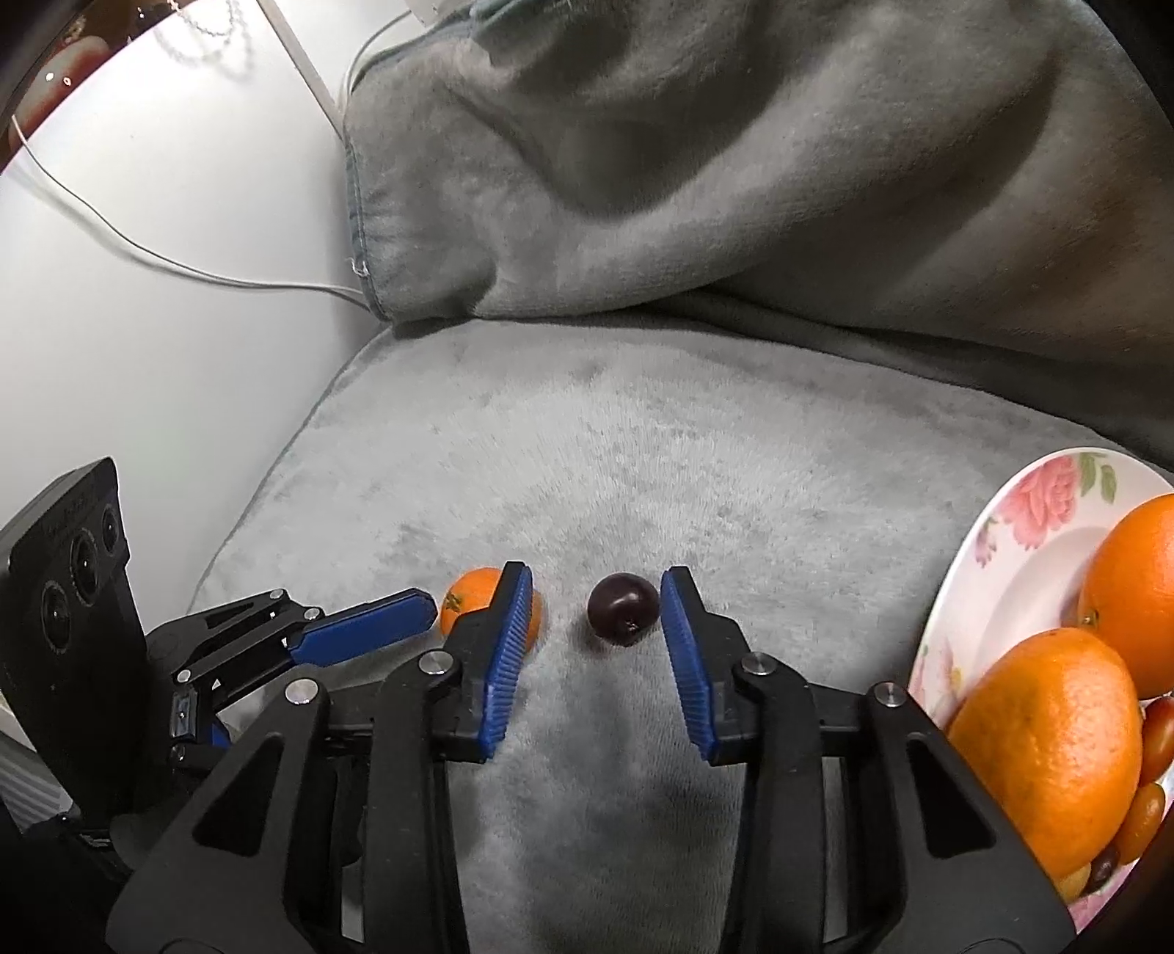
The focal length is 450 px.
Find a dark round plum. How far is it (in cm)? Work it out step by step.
Position in the image: (621, 604)
Endpoints: (597, 583), (645, 630)
Size in pixels = sqrt((645 - 597)**2 + (630 - 583)**2) = 67 px
Actual size ~ 2.2 cm
Depth = focal length * actual size / size in pixels = 450 * 2.2 / 67 = 14.8 cm
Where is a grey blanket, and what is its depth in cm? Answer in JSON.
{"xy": [511, 203], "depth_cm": 22.2}
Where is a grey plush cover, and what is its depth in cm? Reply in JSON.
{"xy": [817, 488], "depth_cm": 15.2}
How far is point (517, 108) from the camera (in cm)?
15.6
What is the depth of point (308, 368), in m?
0.314
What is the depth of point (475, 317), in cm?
29.9
